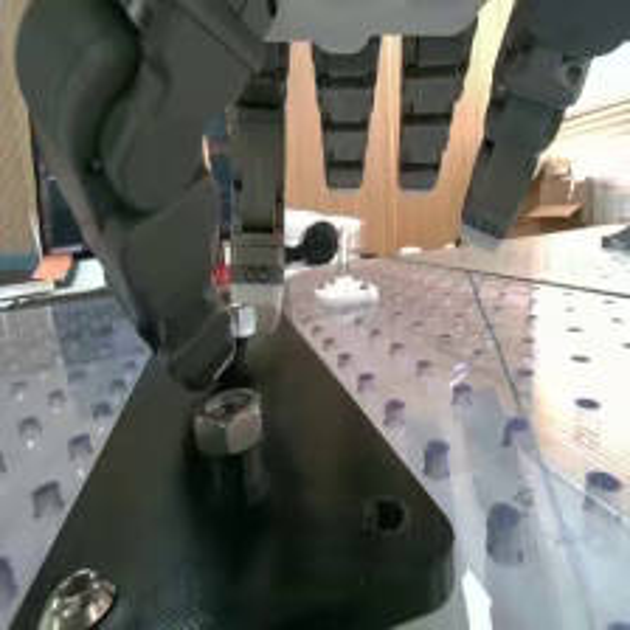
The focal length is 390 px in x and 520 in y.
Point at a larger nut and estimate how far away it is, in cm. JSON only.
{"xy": [232, 423], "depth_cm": 7.4}
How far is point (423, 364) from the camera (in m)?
0.15
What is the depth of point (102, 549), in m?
0.07
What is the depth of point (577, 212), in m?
2.42
